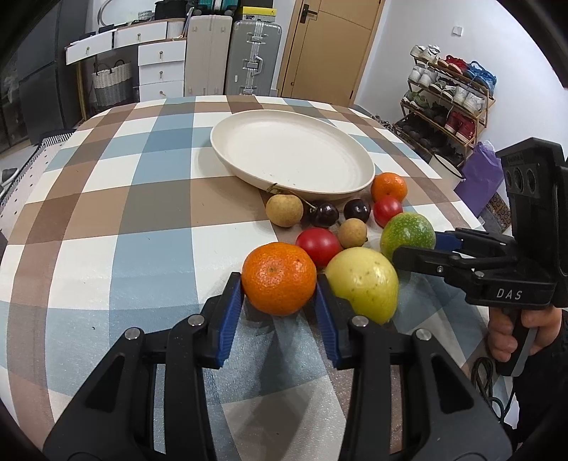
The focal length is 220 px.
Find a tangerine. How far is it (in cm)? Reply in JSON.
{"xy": [278, 278], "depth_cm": 11.1}
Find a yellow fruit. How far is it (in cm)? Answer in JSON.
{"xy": [362, 283], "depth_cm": 12.4}
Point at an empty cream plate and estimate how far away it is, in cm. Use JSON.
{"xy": [290, 156], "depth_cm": 30.3}
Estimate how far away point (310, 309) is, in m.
0.161
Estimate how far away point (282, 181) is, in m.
0.258
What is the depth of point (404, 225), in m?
0.171
